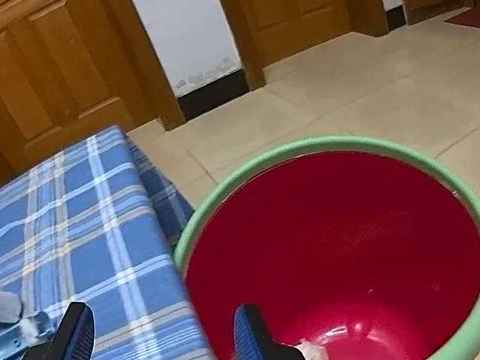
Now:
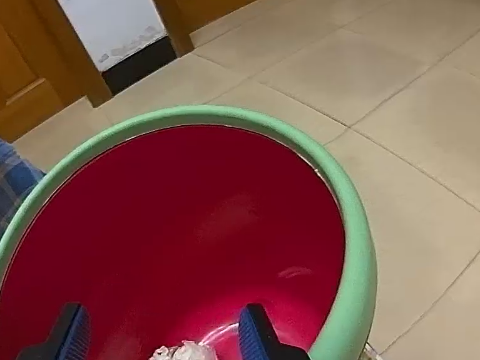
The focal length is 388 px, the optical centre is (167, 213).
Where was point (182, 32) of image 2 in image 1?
[256, 66]
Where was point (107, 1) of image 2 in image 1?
[188, 29]
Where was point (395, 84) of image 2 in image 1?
[454, 134]
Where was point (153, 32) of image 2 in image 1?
[229, 64]
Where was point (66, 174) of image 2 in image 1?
[241, 181]
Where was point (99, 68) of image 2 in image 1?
[176, 93]
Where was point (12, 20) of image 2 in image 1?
[92, 36]
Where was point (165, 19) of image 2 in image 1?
[241, 52]
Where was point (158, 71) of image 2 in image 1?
[229, 102]
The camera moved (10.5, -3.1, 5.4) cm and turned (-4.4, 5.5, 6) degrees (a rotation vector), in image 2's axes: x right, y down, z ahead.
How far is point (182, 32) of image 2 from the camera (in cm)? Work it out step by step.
Same point in image 1: (256, 66)
Lens distortion: too large to triangulate
Estimated depth ≈ 162.2 cm
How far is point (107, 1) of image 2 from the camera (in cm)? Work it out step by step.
Same point in image 1: (188, 29)
Lens distortion: too large to triangulate
Estimated depth ≈ 141.7 cm
